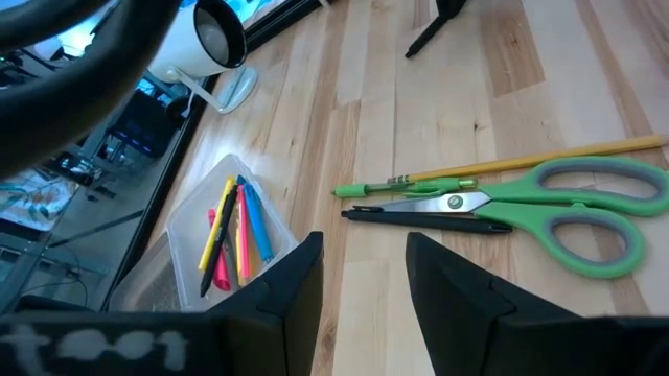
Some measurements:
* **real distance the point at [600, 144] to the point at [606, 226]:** 57 mm.
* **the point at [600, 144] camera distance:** 213 mm.
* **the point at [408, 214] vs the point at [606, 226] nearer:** The point at [606, 226].
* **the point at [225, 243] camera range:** 394 mm.
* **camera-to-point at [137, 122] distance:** 2992 mm.
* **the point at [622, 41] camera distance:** 241 mm.
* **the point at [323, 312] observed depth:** 280 mm.
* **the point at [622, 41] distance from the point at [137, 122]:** 3427 mm.
